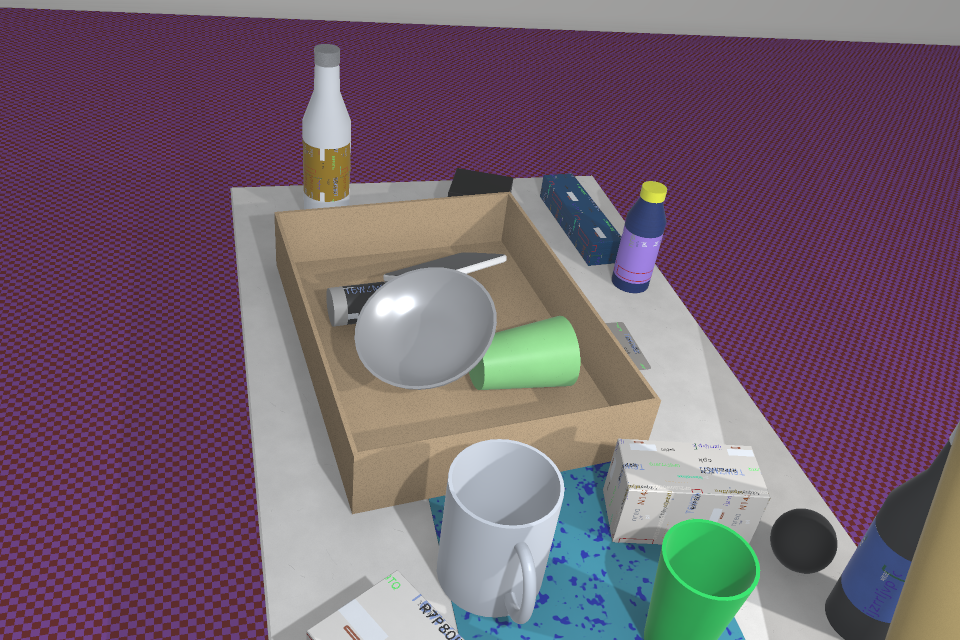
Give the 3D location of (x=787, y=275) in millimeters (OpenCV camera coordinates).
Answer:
(820, -119, 2333)

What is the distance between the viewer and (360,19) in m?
3.468

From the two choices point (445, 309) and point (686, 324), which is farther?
point (686, 324)

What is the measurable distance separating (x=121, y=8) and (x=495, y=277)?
2.794 meters

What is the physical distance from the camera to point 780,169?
9.299 feet

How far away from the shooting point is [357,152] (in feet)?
8.571

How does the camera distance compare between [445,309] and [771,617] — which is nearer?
[771,617]

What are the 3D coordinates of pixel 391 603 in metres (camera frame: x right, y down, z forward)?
(-0.065, 0.210, 0.647)

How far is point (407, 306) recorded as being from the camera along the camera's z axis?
3.035ft

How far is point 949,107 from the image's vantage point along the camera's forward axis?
3.435 metres

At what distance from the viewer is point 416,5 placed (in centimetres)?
347.6

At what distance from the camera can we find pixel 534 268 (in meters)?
1.074

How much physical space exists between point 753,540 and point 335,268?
572mm

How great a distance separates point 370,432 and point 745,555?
37.4 cm

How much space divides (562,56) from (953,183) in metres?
1.466

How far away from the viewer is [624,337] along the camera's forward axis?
1033 mm

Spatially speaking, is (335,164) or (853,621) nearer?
(853,621)
